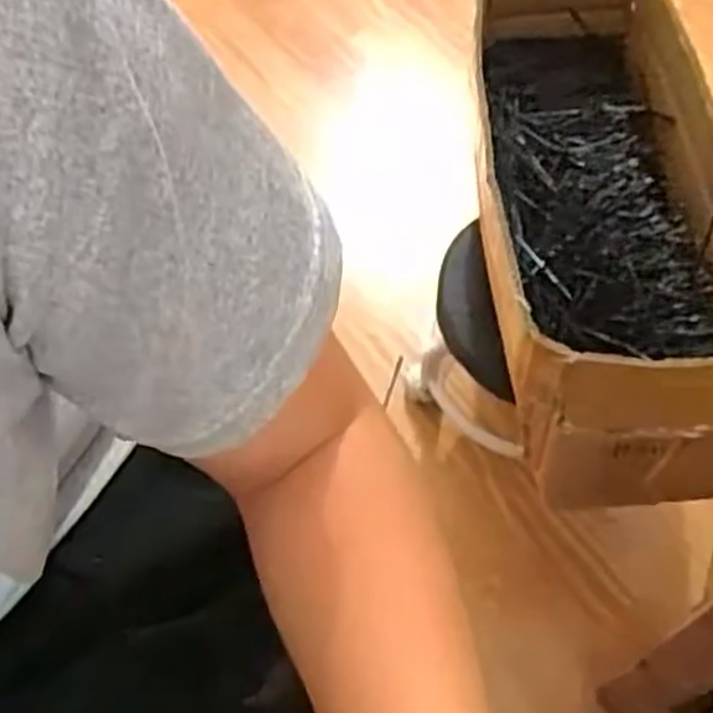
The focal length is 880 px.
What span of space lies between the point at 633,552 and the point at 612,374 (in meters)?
0.49

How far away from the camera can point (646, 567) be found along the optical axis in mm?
1040

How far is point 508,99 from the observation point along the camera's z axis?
0.91 meters

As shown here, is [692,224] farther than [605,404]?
Yes

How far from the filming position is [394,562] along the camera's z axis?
30.2 cm

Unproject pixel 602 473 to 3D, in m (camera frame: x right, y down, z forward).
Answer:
(0.206, 0.098, 0.743)

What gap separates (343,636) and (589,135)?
2.272ft

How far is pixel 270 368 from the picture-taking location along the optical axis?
27.4 centimetres

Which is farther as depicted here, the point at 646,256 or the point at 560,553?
the point at 560,553

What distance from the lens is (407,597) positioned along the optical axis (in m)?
0.29

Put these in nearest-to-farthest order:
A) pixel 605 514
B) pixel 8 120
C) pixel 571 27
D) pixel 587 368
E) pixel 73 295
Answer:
pixel 8 120
pixel 73 295
pixel 587 368
pixel 571 27
pixel 605 514

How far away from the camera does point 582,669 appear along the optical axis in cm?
98.5

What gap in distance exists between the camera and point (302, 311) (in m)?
0.28

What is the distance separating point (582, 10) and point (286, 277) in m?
0.77

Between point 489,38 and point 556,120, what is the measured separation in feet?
0.44

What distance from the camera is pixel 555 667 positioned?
997 millimetres

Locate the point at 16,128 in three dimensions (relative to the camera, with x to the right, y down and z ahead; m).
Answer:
(-0.066, -0.044, 0.167)

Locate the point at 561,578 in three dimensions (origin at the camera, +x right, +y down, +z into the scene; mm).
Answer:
(234, 254, 1013)

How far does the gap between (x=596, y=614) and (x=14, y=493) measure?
2.871ft

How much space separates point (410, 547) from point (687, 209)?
0.60m

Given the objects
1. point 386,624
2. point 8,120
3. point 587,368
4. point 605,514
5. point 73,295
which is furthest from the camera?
point 605,514

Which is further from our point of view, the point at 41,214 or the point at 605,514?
the point at 605,514

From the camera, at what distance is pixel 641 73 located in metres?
0.92
